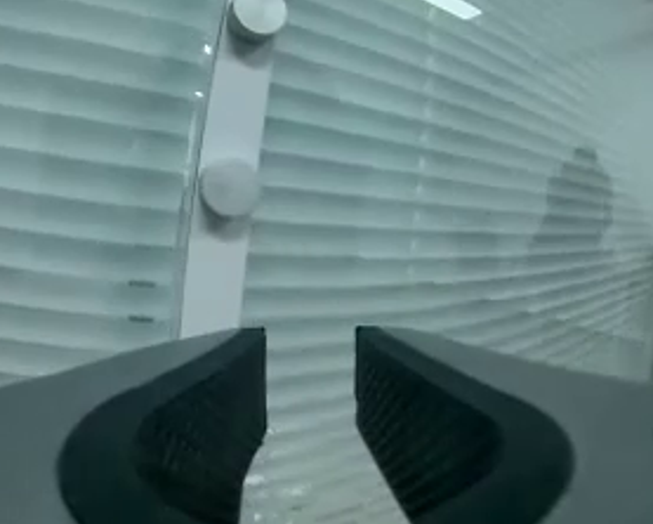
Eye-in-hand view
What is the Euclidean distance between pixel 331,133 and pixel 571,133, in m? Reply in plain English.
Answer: Best guess: 0.362 metres.
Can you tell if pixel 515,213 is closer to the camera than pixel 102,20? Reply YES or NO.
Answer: NO
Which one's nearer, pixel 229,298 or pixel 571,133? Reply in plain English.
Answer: Pixel 229,298 is in front.
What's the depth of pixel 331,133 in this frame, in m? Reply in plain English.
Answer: Looks like 0.236 metres.
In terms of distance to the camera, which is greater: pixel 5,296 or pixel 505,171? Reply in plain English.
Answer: Pixel 505,171 is further.
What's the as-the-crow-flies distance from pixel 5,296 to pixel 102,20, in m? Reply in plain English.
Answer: About 0.175 metres, straight-line.
